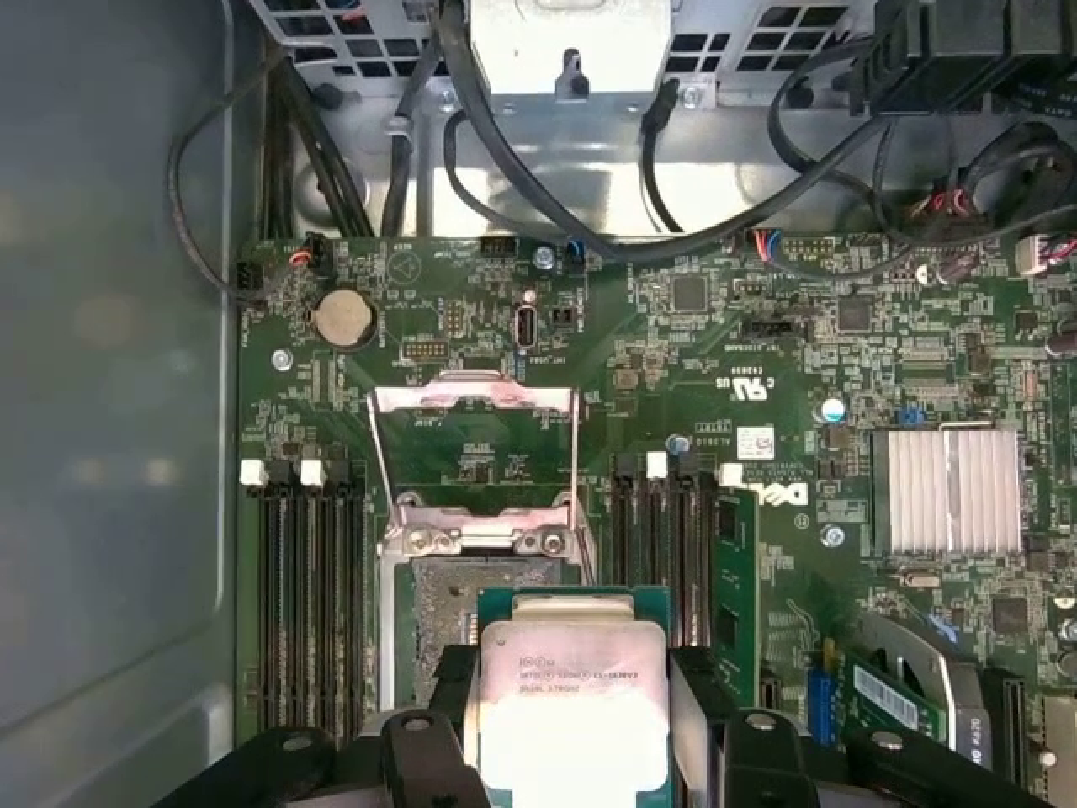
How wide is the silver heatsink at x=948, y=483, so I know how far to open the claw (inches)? ~1.9 inches
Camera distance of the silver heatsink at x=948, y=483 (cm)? ~22.4 centimeters
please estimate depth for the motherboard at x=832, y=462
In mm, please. ~233 millimeters
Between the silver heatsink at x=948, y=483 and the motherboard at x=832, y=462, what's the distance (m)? ~0.038 meters
